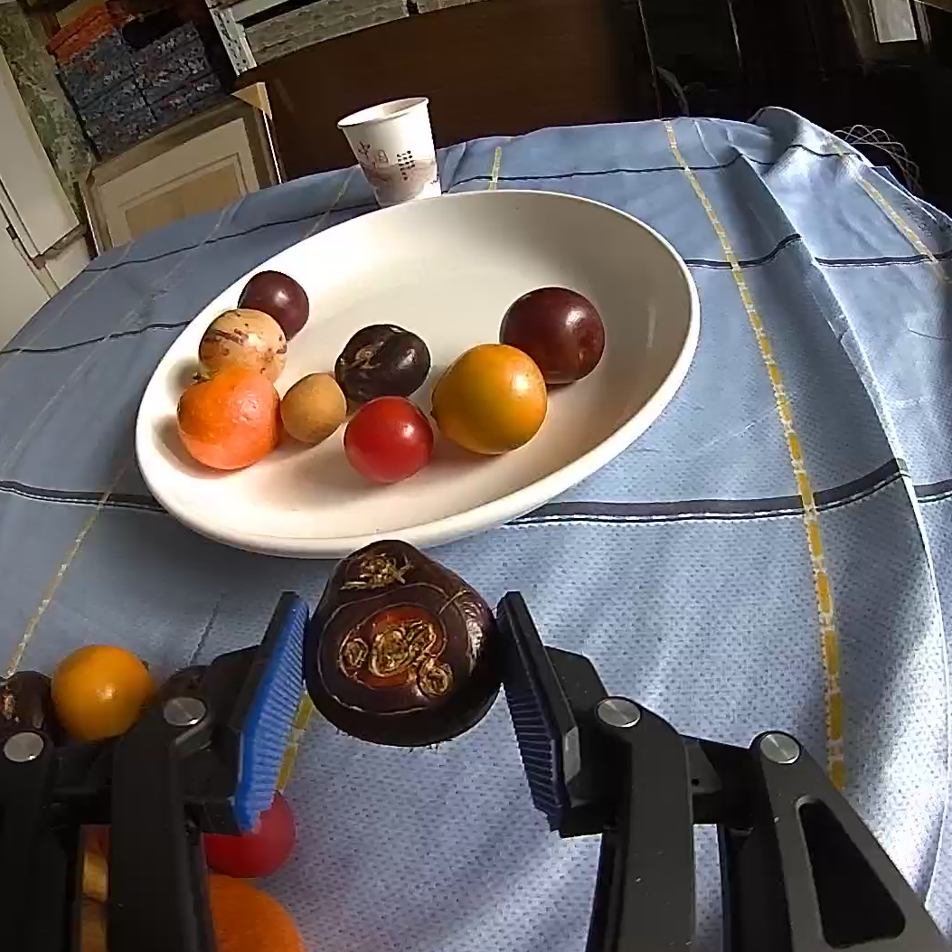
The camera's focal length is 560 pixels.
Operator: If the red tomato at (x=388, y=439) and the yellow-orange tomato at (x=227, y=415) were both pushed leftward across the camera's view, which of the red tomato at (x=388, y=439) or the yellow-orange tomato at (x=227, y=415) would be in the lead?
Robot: the yellow-orange tomato
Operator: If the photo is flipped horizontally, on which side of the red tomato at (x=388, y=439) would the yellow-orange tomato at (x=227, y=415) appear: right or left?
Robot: right
